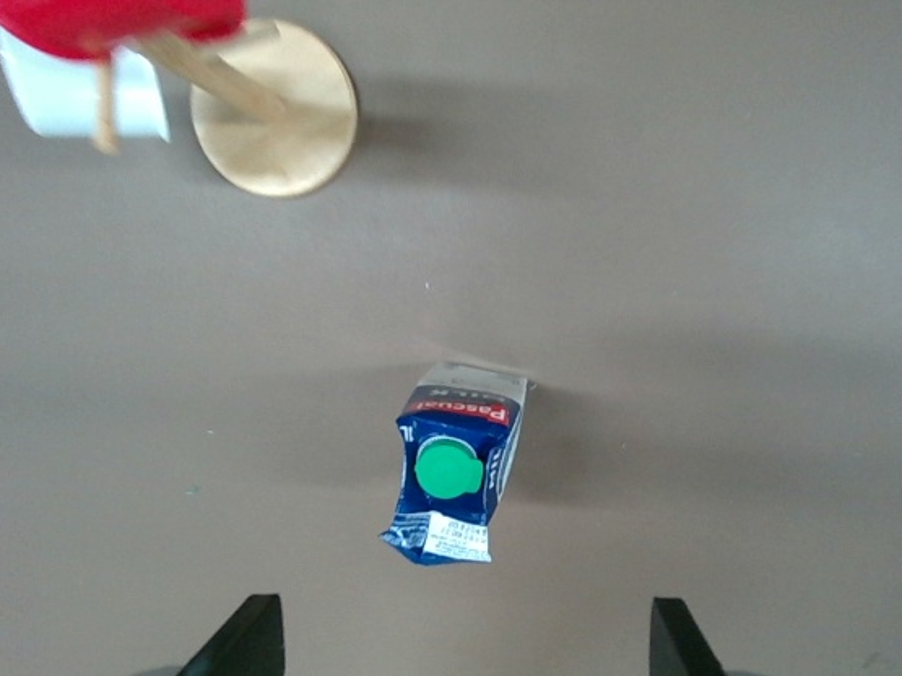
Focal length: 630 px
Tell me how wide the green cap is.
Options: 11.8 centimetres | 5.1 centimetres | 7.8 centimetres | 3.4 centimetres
3.4 centimetres
